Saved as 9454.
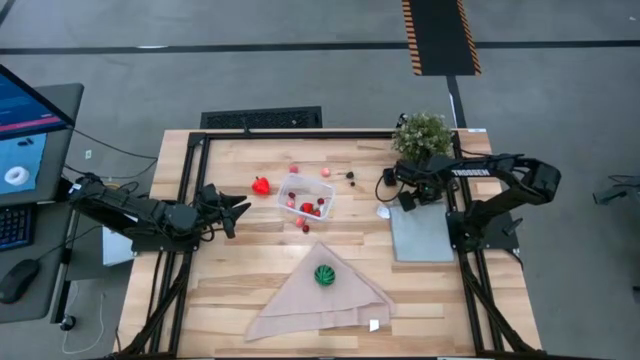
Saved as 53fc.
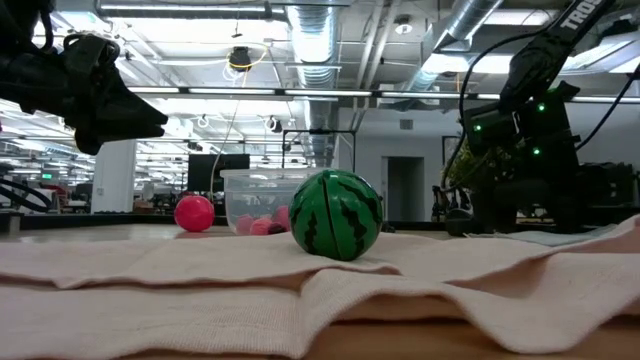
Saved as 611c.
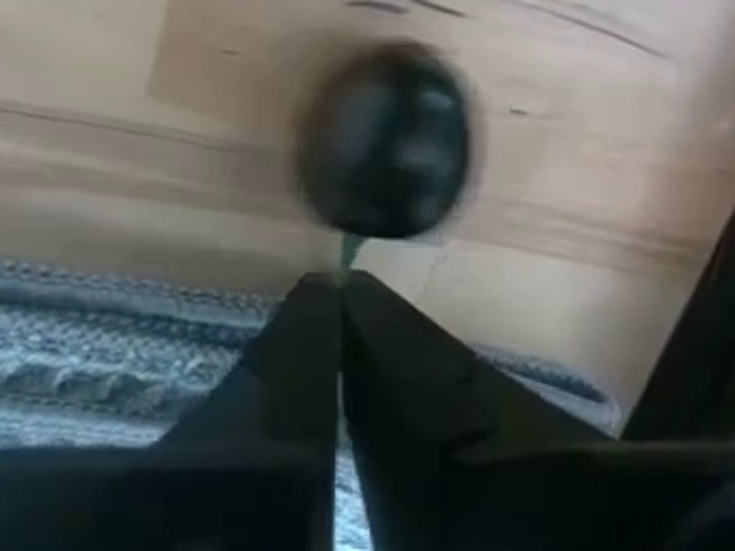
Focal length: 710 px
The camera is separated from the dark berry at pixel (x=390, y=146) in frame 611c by 9 centimeters.
